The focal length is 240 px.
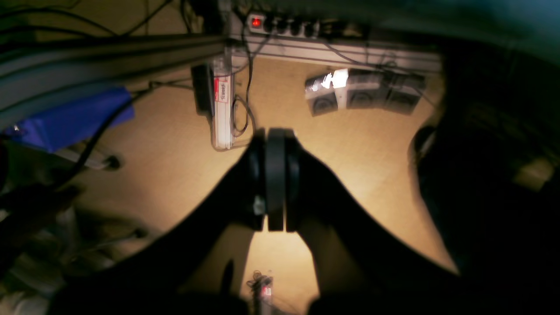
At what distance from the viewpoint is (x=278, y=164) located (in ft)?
0.289
